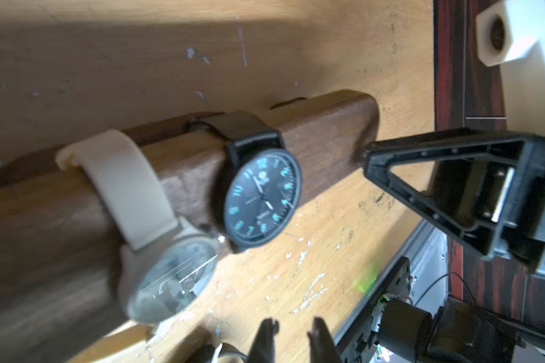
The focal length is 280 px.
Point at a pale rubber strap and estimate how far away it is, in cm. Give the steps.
Pixel: (110, 158)
Edge pixels: (83, 140), (164, 232)
Size in pixels = √((164 − 83)² + (232 − 140)²) = 123 px
Physical size ≈ 3.4 cm
Depth = focal length × physical size / size in pixels = 280 × 3.4 / 123 = 7.7 cm
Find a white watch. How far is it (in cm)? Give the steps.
Pixel: (169, 253)
Edge pixels: (105, 132), (184, 307)
Size in pixels = √((184 − 105)² + (307 − 132)²) = 192 px
Physical size ≈ 5.9 cm
Depth = focal length × physical size / size in pixels = 280 × 5.9 / 192 = 8.6 cm
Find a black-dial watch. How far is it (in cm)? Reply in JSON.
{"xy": [262, 177], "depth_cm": 10.7}
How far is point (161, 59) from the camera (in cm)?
16.6
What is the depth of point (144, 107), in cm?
16.2
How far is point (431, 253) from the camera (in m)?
0.554
